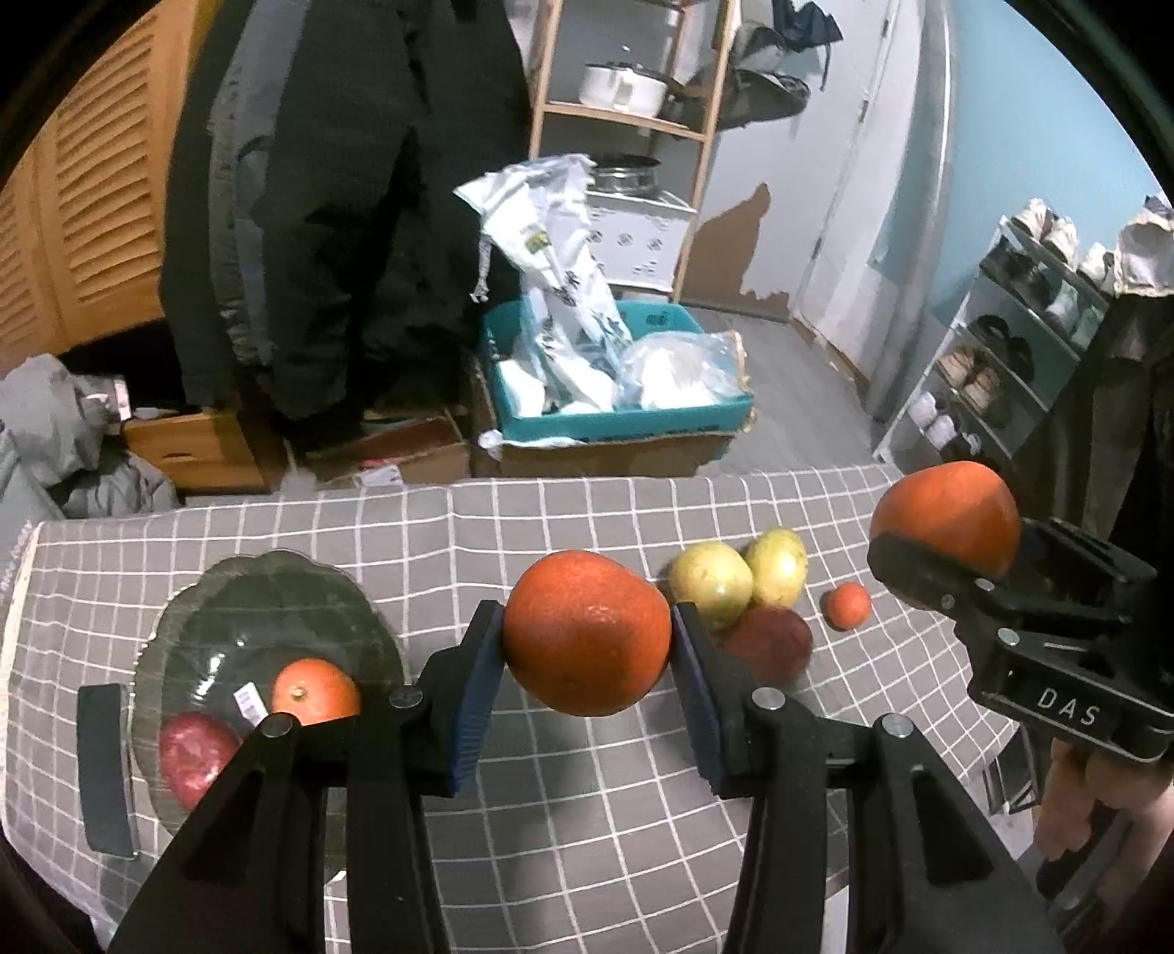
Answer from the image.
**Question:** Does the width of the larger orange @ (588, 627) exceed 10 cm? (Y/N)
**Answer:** N

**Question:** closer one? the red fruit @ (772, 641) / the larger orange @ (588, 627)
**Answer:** larger orange

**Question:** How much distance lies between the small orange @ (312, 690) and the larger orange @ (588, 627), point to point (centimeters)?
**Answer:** 22.0

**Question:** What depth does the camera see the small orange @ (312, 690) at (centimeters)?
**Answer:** 21.7

